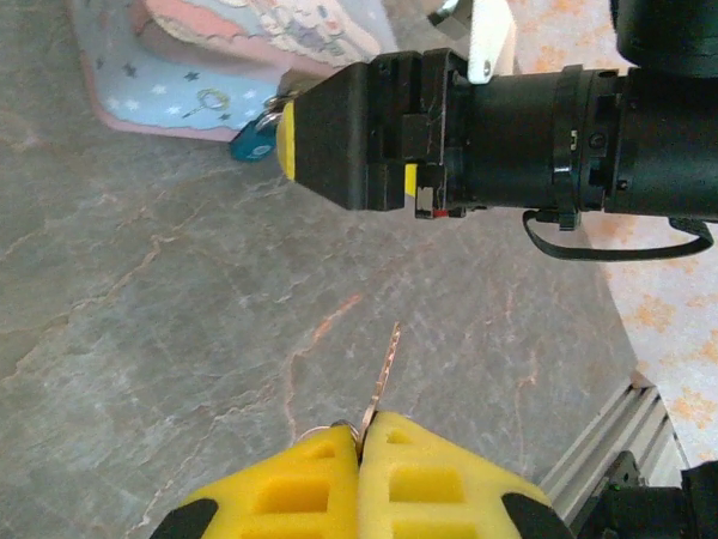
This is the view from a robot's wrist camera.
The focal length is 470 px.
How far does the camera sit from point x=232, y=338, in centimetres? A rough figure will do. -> Approximately 24 cm.
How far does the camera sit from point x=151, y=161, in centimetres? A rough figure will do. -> Approximately 24 cm.
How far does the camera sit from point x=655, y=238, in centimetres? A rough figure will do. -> Approximately 69 cm.
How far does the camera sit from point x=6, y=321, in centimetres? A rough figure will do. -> Approximately 18 cm.
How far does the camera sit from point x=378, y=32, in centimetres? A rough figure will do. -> Approximately 29 cm.
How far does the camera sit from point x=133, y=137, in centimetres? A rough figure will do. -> Approximately 24 cm.
